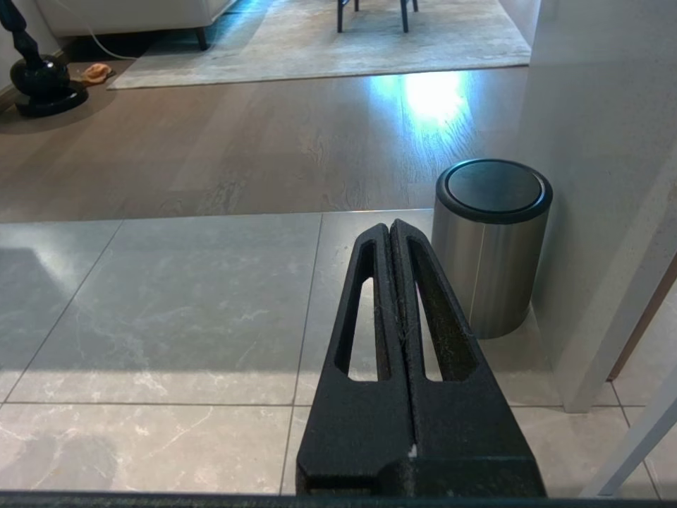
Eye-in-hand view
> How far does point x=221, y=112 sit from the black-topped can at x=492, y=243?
About 1343 mm.
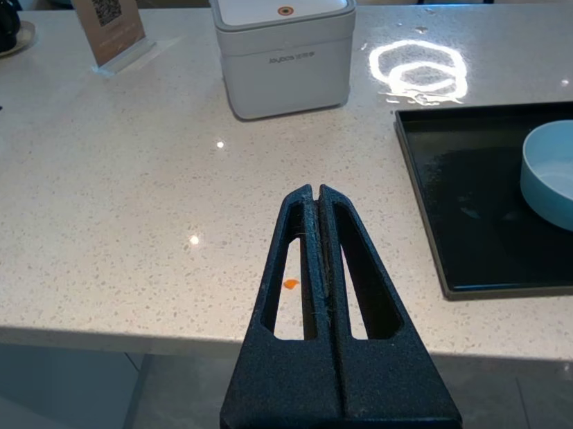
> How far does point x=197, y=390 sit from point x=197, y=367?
About 64 mm.
